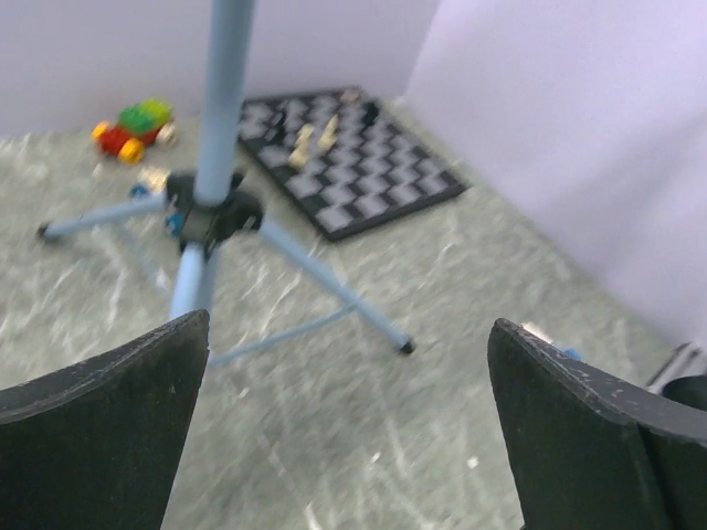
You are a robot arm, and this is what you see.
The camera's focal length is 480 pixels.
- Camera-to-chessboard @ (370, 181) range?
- 73.2 centimeters.
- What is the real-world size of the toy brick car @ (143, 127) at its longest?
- 10.5 centimeters.
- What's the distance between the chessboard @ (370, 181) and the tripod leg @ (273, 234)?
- 42.3 centimeters.
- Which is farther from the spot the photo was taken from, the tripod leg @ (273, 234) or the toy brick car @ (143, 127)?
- The toy brick car.
